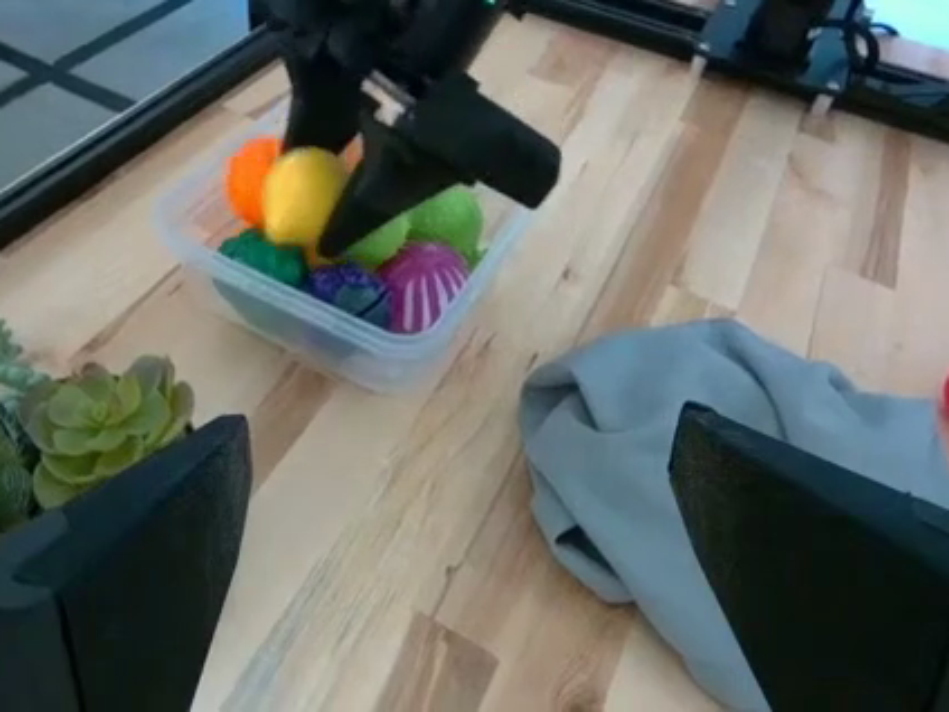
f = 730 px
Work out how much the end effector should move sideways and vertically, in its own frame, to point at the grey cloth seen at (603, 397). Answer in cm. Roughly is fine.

9 cm right, 9 cm down

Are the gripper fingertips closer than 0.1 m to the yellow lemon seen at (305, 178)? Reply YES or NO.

NO

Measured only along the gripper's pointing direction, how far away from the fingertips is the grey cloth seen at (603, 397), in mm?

approximately 205 mm

